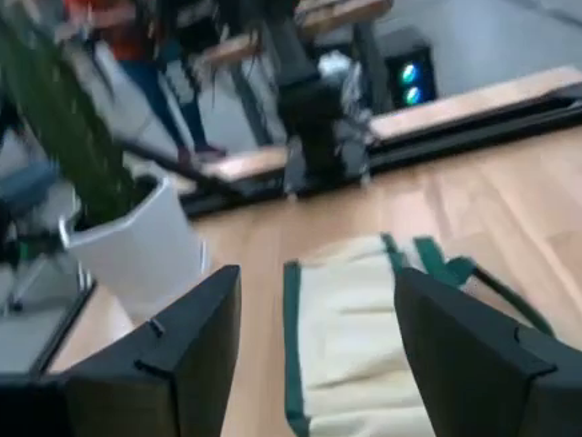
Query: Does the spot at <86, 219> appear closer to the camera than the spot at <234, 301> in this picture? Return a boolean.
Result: False
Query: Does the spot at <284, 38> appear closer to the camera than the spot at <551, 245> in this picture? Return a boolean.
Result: False
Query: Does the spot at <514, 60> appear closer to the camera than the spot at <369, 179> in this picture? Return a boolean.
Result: False
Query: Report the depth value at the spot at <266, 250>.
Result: 559 mm.
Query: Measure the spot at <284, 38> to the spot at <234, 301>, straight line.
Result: 524 mm.
